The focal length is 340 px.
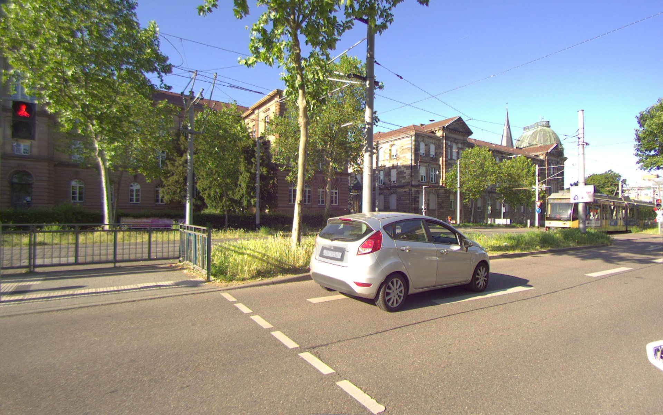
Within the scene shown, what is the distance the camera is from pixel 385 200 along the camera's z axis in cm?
6388

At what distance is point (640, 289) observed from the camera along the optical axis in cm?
701

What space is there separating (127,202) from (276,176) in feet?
68.5

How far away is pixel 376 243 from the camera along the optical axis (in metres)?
4.97

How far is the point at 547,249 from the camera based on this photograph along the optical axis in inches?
547

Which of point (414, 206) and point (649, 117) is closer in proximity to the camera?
point (649, 117)

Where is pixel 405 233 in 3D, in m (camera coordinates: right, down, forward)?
(1.24, 0.40, 5.85)

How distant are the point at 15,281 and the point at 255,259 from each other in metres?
4.25

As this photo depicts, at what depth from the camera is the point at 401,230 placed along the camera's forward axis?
5.79 m

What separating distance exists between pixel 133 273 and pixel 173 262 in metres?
1.34

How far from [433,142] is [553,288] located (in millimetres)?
58370

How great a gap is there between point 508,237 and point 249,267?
516 inches

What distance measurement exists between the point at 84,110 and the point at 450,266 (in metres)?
16.8

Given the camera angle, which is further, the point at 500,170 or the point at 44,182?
the point at 500,170

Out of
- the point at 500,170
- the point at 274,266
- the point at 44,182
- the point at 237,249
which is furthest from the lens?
the point at 500,170

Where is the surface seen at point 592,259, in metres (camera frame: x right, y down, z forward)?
(8.57, 1.59, 11.30)

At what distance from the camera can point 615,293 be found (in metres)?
6.60

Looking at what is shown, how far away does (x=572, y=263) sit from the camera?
10.5 metres

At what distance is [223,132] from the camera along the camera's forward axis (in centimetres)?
2653

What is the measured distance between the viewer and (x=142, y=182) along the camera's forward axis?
46.6 metres

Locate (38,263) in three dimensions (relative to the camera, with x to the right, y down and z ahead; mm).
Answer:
(-7130, 1242, 8189)

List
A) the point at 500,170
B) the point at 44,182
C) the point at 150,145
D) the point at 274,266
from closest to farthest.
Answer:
the point at 274,266
the point at 150,145
the point at 44,182
the point at 500,170

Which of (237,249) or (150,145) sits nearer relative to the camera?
(237,249)
